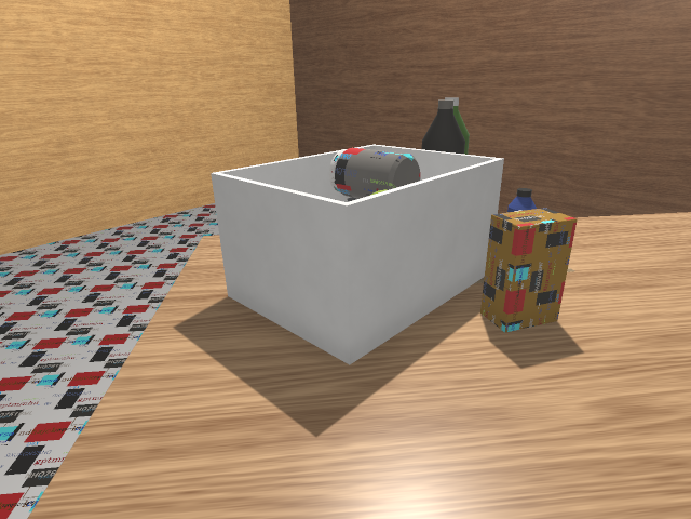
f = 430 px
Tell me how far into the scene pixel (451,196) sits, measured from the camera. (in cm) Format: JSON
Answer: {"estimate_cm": 66.4}
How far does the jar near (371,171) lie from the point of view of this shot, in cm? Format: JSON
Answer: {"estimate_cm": 70.4}
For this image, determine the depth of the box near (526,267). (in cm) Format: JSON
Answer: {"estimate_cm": 61.4}
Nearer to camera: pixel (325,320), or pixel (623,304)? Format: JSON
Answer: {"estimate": "pixel (325,320)"}
